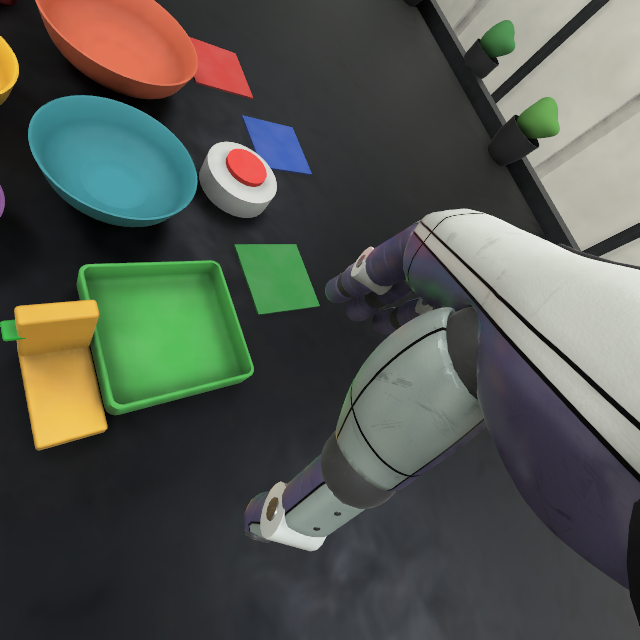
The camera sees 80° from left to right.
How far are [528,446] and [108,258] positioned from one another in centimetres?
42.9

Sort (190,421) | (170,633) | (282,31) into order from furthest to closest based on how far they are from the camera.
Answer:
(282,31), (190,421), (170,633)

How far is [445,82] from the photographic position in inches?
50.33

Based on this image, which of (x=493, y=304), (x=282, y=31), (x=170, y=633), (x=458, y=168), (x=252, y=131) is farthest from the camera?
(x=458, y=168)

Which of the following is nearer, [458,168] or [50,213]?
[50,213]

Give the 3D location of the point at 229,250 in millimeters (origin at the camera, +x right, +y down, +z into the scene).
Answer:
(-116, -89, 489)

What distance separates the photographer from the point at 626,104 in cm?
234.1

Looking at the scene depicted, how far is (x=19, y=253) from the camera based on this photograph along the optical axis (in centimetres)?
35.2

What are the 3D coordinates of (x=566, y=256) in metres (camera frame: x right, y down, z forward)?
(0.049, -0.013, 0.076)

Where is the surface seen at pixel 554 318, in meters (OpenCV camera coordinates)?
(0.038, 0.000, 0.062)

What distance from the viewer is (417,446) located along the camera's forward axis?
0.085 meters

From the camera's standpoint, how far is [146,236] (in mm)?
431

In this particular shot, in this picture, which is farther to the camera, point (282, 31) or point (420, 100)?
point (420, 100)

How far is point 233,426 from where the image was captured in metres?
0.400

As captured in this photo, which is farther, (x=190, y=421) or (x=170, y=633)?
(x=190, y=421)

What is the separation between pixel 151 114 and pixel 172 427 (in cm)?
41.0

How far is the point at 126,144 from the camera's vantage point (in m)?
0.447

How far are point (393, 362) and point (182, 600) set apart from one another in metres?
0.347

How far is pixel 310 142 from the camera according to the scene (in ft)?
2.262

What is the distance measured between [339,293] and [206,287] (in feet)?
0.951

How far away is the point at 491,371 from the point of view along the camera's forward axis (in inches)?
2.67

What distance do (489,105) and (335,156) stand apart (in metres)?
0.905

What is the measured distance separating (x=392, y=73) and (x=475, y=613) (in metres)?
1.187
